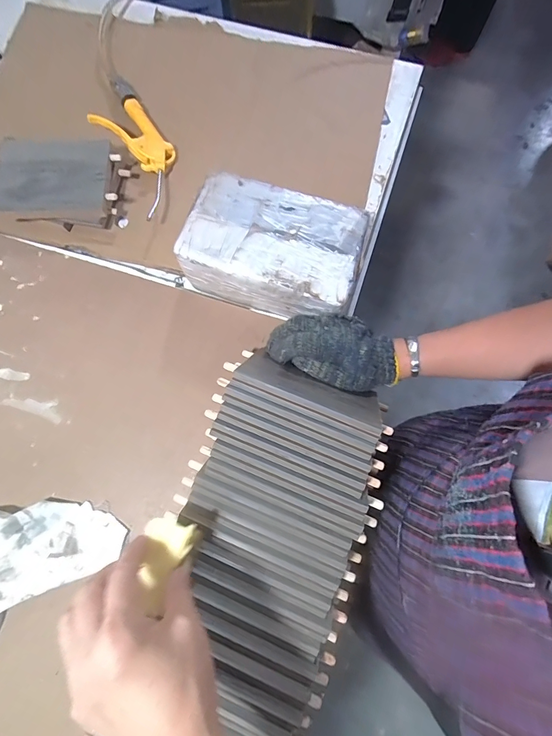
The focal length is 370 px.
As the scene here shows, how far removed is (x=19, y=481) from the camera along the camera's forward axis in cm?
44.8

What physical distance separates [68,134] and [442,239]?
1485mm

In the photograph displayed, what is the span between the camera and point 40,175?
0.507 metres

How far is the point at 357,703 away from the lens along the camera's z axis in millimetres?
1194

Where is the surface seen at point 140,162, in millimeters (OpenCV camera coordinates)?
(-202, -306, 548)

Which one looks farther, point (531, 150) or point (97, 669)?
point (531, 150)

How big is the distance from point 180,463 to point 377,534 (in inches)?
9.61

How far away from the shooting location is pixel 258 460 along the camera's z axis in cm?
34.7

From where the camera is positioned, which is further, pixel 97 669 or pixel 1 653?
pixel 1 653

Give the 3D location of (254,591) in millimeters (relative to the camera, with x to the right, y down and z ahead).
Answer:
(-19, 196, 324)

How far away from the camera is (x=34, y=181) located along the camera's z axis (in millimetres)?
505

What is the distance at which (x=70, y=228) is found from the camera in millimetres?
533

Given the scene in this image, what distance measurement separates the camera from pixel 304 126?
1.931 ft

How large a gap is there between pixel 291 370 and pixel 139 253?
11.59 inches

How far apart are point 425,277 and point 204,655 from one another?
1.593 meters

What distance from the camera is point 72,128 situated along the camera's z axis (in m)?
0.587

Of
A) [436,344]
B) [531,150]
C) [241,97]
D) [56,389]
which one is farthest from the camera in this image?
[531,150]

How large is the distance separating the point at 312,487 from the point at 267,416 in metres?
0.078

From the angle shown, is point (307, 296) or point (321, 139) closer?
point (307, 296)

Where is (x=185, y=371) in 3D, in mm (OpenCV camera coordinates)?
(-114, 4, 465)

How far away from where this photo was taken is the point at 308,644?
311 millimetres

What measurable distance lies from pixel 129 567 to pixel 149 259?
1.343ft

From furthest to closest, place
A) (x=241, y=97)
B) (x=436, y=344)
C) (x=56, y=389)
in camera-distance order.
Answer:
(x=241, y=97) > (x=56, y=389) > (x=436, y=344)
